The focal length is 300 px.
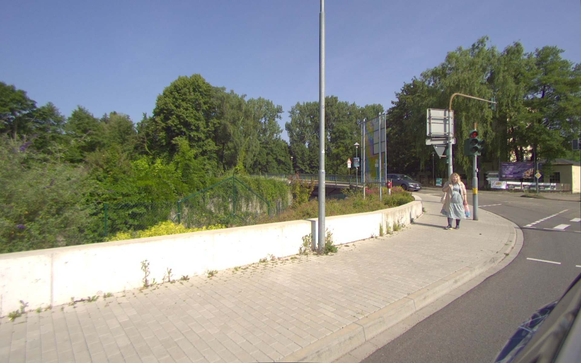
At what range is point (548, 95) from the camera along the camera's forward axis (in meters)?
30.4

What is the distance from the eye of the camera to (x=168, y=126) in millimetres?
47366

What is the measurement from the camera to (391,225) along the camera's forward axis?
25.7 ft

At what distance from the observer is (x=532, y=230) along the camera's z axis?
872 centimetres

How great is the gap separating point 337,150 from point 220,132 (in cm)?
2730

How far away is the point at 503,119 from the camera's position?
120 ft

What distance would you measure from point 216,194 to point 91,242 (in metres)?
9.69

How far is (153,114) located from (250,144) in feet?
53.2

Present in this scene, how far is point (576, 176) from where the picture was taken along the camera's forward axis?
115 ft

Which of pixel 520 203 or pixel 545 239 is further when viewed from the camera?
pixel 520 203

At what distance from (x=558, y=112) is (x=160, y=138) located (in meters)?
48.2

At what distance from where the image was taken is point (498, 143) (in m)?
32.3

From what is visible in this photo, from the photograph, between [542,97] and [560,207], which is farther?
[542,97]

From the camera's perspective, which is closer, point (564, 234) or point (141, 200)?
point (564, 234)

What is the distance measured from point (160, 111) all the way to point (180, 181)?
2905 centimetres

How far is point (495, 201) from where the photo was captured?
1934 cm

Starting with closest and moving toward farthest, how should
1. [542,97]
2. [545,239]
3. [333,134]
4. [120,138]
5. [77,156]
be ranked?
[545,239] < [542,97] < [77,156] < [120,138] < [333,134]

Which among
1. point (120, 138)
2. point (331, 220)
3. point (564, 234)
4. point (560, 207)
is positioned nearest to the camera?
point (331, 220)

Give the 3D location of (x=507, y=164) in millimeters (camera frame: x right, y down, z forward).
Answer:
(24073, -1441, 32833)

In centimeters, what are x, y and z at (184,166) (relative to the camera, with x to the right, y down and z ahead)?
(-767, -86, 2259)

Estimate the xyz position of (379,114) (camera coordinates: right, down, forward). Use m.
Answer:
(3.61, -2.37, 11.62)

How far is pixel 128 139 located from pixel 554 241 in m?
49.0

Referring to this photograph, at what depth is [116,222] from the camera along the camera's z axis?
57.2 feet
